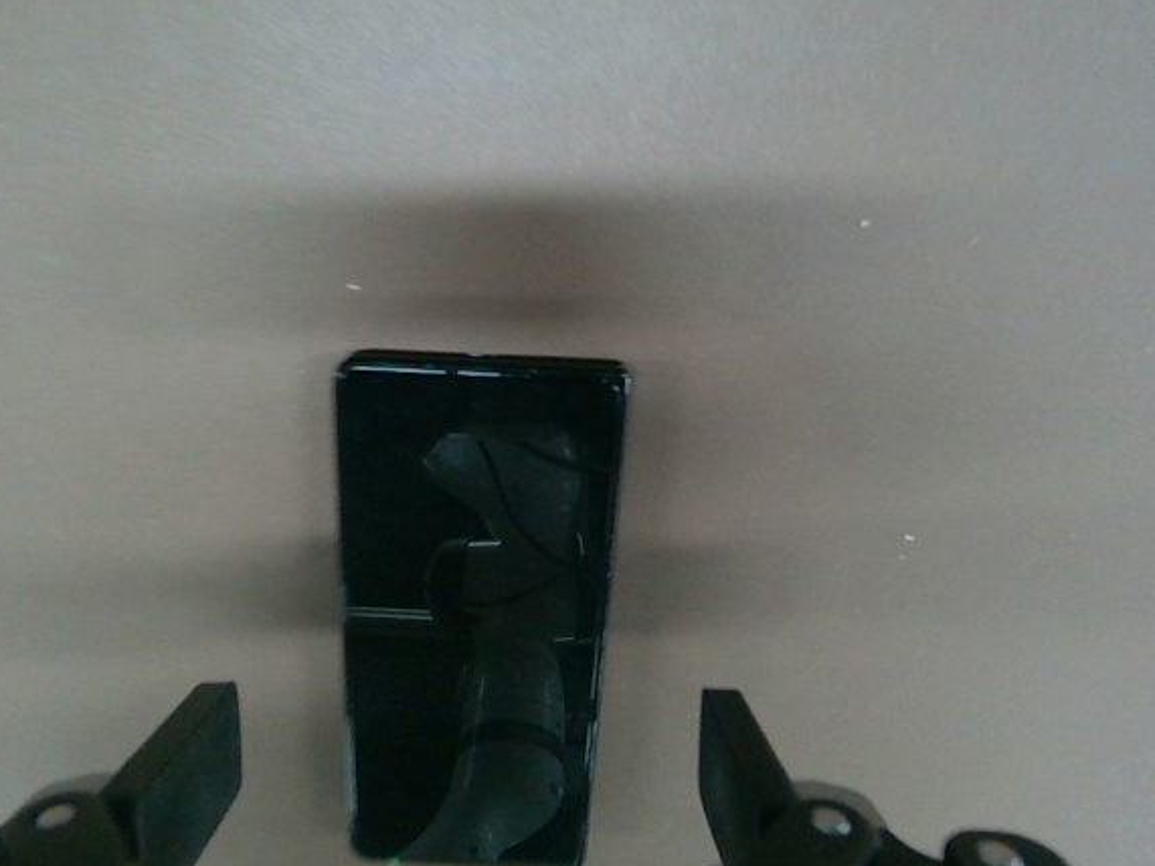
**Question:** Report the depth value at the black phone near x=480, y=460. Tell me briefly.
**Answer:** Maybe 19 centimetres.

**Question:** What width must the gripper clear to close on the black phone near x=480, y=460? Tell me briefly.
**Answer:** Around 7 centimetres across.

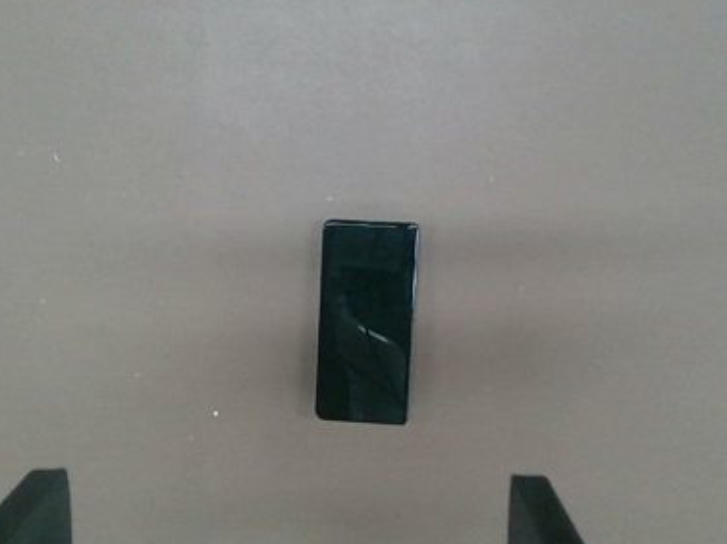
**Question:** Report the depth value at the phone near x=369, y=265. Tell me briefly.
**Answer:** Maybe 56 centimetres.

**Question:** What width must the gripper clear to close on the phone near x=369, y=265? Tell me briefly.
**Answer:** Around 7 centimetres across.

